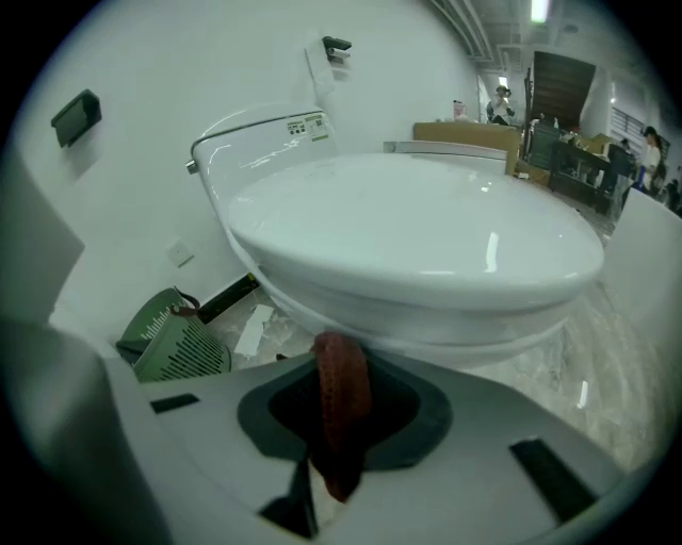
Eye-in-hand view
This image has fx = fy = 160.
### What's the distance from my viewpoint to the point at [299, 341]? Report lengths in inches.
20.4 inches

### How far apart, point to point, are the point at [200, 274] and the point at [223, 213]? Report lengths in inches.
19.0 inches

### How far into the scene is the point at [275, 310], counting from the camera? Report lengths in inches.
25.1 inches

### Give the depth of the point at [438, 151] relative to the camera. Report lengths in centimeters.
60.9 centimeters

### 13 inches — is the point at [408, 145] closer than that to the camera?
No

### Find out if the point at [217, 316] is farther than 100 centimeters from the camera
No

